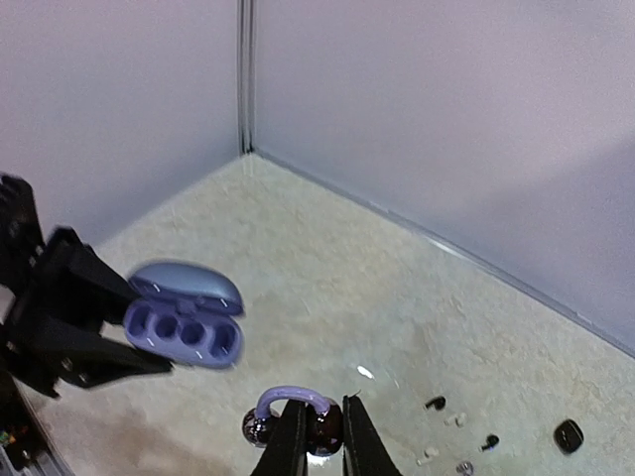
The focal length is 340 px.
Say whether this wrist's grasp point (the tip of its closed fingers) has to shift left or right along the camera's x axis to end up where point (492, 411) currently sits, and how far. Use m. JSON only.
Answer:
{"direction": "right", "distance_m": 0.256}

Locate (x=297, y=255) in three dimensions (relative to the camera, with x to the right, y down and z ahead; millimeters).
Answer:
(-39, 33, 601)

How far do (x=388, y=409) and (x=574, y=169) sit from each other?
47.6 cm

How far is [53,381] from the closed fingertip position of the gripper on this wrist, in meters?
0.18

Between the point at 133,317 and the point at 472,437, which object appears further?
the point at 472,437

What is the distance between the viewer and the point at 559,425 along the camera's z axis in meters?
0.38

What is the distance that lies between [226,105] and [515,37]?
633 mm

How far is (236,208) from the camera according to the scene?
674 millimetres

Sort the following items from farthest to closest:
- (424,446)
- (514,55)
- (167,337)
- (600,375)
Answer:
1. (600,375)
2. (514,55)
3. (424,446)
4. (167,337)

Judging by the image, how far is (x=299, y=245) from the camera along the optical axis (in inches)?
24.29

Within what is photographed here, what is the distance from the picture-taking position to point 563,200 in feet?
1.57

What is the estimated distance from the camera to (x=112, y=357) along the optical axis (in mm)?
147

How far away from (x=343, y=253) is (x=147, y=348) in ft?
1.60

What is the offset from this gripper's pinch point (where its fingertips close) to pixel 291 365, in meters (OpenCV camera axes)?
(-0.040, 0.128, 0.358)

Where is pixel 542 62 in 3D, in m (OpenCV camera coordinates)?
(0.337, -0.262, 0.387)

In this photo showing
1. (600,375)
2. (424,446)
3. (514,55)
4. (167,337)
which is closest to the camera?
(167,337)

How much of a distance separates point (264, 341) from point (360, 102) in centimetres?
46.9

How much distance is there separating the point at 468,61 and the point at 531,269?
0.41 meters

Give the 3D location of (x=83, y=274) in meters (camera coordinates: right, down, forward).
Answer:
(-0.138, 0.022, 0.165)

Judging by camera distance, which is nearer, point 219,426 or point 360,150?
point 219,426

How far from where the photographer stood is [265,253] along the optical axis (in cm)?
59.7

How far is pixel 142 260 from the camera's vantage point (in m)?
0.55

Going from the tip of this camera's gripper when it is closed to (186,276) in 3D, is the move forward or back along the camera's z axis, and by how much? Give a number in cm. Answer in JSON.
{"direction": "forward", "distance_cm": 5.6}

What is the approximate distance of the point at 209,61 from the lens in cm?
64.3

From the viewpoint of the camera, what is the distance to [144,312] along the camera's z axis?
158 mm

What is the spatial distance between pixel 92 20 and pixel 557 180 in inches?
31.95
